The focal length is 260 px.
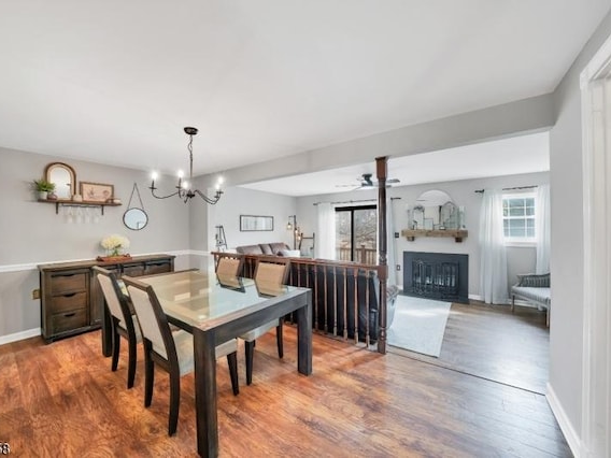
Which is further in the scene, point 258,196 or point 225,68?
point 258,196

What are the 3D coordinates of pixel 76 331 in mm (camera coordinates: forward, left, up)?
(3148, 2838, -1272)

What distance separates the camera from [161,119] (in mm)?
2321

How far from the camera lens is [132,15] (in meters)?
1.19

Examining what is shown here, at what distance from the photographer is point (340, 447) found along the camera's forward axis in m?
1.61

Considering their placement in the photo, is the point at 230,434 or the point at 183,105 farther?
the point at 183,105

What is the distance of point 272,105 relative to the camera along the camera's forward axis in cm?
214

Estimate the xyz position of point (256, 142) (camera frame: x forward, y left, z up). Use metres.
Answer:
(3.03, 0.58, 1.00)

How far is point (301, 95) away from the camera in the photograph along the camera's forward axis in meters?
1.99

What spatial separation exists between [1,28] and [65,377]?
2620 millimetres

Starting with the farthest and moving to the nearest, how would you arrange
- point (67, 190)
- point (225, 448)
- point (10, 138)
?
point (67, 190)
point (10, 138)
point (225, 448)

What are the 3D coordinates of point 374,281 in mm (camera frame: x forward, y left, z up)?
(2962, -764, -581)

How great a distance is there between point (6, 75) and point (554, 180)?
12.4 feet

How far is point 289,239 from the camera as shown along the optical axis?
24.8 ft

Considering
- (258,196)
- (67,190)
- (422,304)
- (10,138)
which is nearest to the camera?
(10,138)

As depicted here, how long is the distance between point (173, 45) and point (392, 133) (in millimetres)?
2108

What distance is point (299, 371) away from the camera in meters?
2.44

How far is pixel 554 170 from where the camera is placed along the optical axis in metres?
1.97

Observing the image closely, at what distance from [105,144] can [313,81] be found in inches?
103

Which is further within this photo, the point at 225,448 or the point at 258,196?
the point at 258,196

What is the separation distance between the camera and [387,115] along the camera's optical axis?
2.40 meters

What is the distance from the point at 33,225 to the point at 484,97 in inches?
198

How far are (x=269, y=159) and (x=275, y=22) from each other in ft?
8.40
